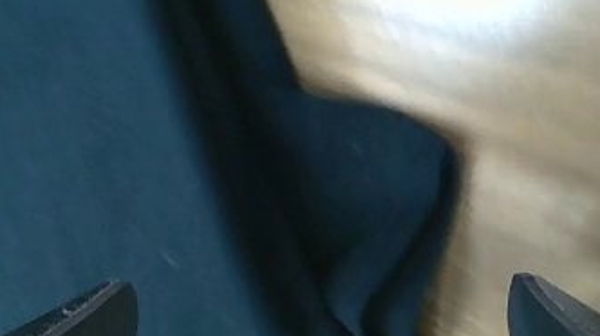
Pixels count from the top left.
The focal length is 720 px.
the black cloth @ 49,28 horizontal side vs hand:
Left.
TCP to the black cloth @ 49,28 along tool axis:
10.5 cm.
